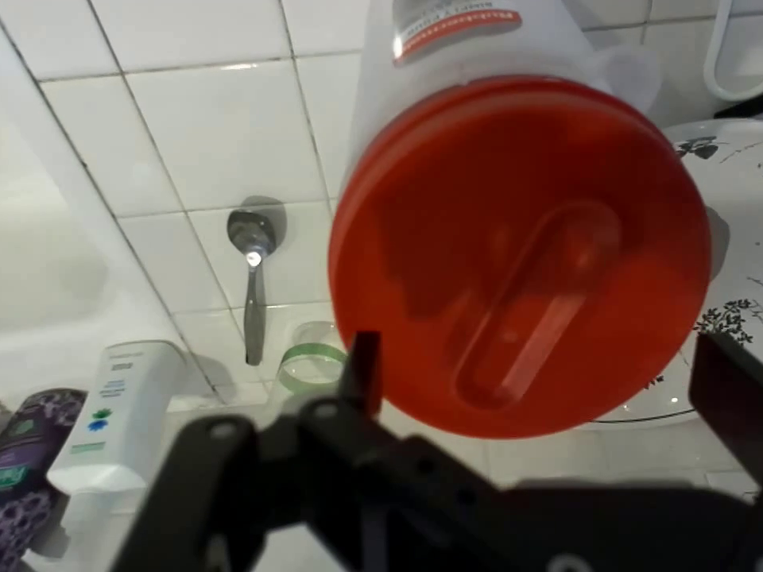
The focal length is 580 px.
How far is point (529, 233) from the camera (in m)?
0.161
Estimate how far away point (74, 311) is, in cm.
56.4
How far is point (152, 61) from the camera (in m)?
0.373
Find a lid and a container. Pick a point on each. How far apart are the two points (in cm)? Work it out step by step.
Lid: at (428, 278), depth ≈ 17.0 cm
Container: at (476, 64), depth ≈ 17.5 cm
Offset in the image plane ≈ 6.6 cm
Depth offset = 17.5 − 17.0 = 0.5 cm
Distance = √(offset in the image plane² + depth offset²) = √(6.6² + 0.5²) = 6.6 cm
